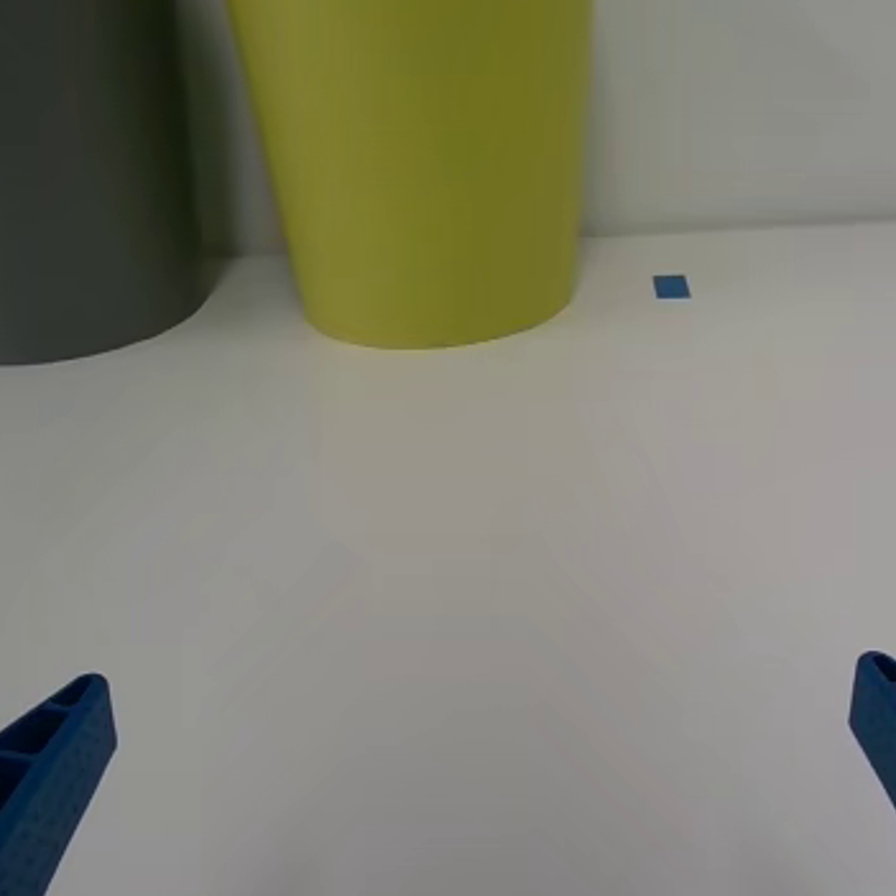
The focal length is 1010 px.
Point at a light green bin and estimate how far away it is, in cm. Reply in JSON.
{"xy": [417, 93], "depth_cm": 45.9}
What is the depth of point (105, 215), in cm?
52.3
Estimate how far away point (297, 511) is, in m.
0.39
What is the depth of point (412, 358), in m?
0.52
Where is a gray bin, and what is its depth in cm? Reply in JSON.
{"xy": [34, 136], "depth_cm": 48.8}
